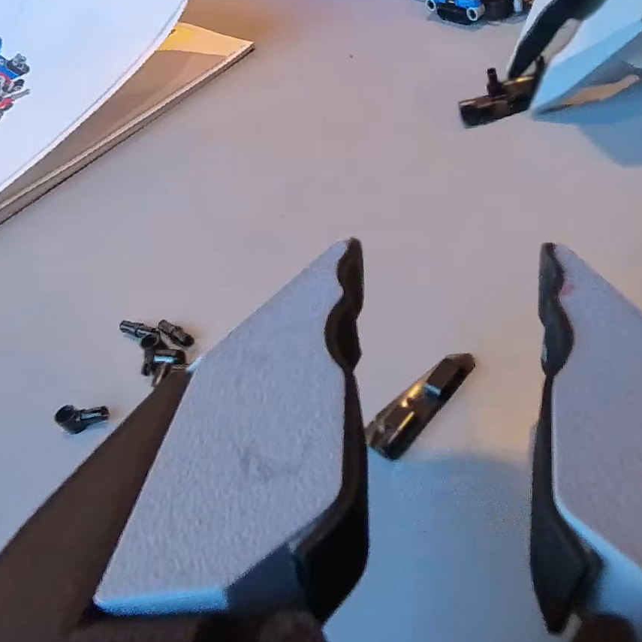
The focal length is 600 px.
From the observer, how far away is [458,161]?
27.1cm

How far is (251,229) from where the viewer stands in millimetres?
283

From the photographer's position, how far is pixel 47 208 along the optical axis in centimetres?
33.8

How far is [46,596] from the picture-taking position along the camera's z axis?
72 mm

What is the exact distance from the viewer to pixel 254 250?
0.274m

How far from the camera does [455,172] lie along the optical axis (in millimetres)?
267

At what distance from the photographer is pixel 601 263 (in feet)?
0.694

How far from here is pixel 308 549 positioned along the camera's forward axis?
0.232 feet

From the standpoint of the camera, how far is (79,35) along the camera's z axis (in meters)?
0.371
